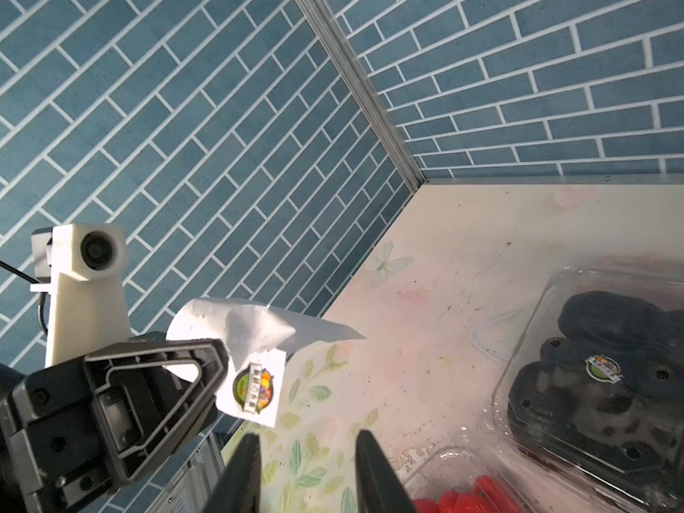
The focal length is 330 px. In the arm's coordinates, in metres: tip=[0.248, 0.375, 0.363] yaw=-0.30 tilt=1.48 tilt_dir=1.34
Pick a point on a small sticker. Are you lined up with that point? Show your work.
Small sticker: pixel (601, 366)
Spot straight below the gripper: below the picture
Offset right in the picture ≈ 0.126 m
Offset up in the picture ≈ 0.137 m
Picture right, in the arm's axes = (cos(yaw), sin(yaw)) = (cos(-0.30), sin(-0.30)) = (0.955, -0.296)
Picture up, in the arm's axes = (-sin(yaw), cos(yaw)) = (0.296, 0.955)
Move = offset right · picture right + offset up · picture up = 0.126 · (0.955, -0.296) + 0.137 · (0.296, 0.955) = (0.161, 0.094) m
New position = tip + move = (0.248, 0.375) + (0.161, 0.094) = (0.409, 0.469) m
Length of the move = √(0.161² + 0.094²) = 0.186 m
Lined up (within 0.02 m)? 0.186 ≥ 0.02, so no
